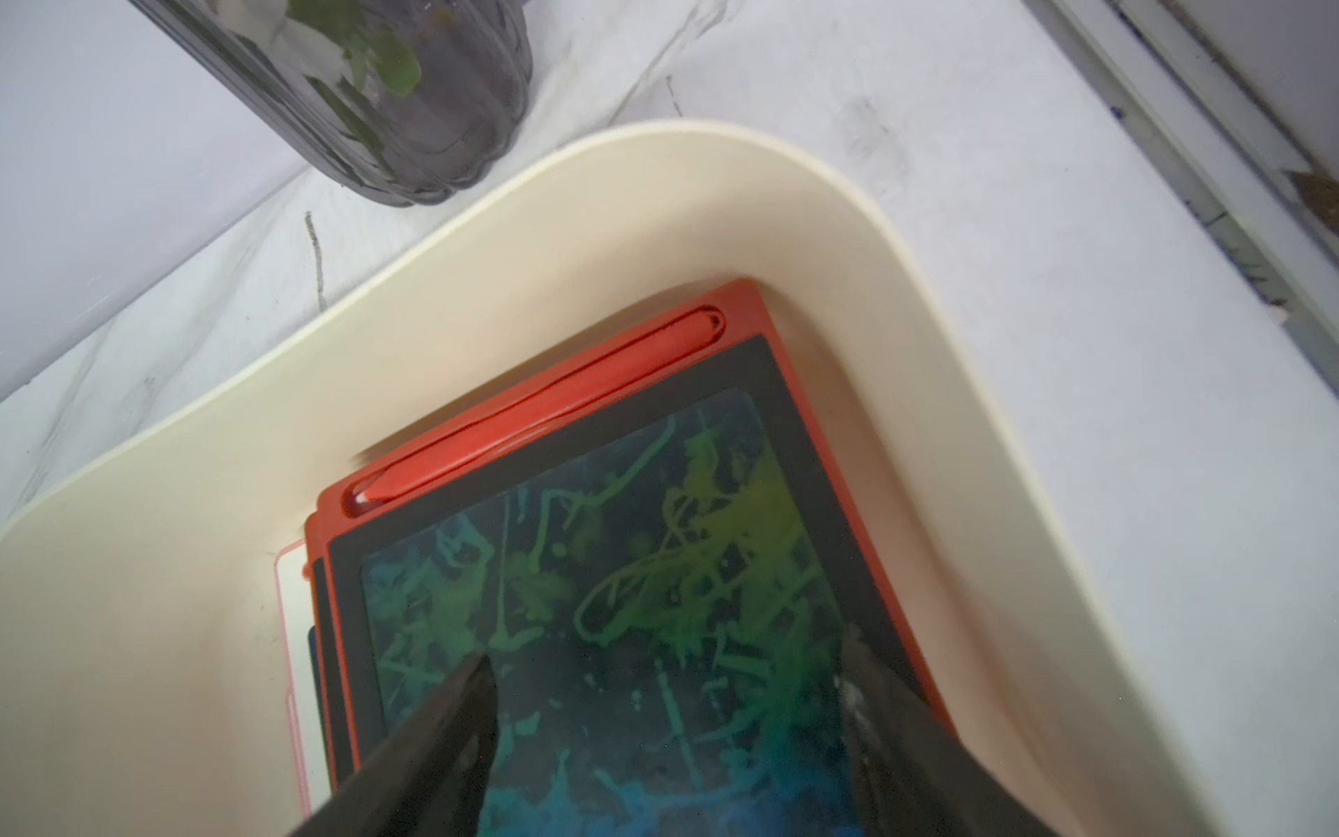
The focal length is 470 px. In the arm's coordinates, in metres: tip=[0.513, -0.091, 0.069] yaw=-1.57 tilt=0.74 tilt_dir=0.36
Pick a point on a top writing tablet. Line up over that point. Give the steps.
Top writing tablet: pixel (615, 615)
Spot straight below the gripper: (683, 657)
Gap right in the picture: about -0.017 m
Gap up in the picture: about 0.008 m
Picture right, in the arm's axes = (cos(yaw), sin(yaw)) = (cos(-1.57), sin(-1.57)) = (0.001, -1.000)
Picture up, in the arm's axes = (-sin(yaw), cos(yaw)) = (1.000, 0.001)
Move = gap right * picture right + gap up * picture up = -0.017 * (0.001, -1.000) + 0.008 * (1.000, 0.001) = (0.008, 0.017) m
New position = tip + move = (0.513, -0.091) + (0.008, 0.017) = (0.521, -0.074) m
Length of the move = sqrt(0.008^2 + 0.017^2) = 0.019 m
Lined up already (within 0.02 m)? 0.019 < 0.02, so yes
